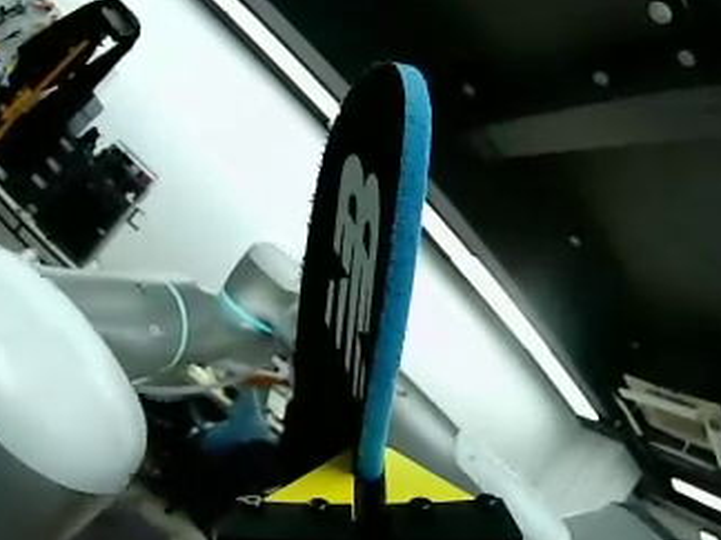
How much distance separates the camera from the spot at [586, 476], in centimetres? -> 426.5
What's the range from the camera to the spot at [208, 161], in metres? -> 2.903
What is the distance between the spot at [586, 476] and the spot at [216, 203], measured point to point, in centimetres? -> 445.5
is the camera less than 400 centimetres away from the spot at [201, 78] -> yes
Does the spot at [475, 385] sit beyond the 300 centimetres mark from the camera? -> yes
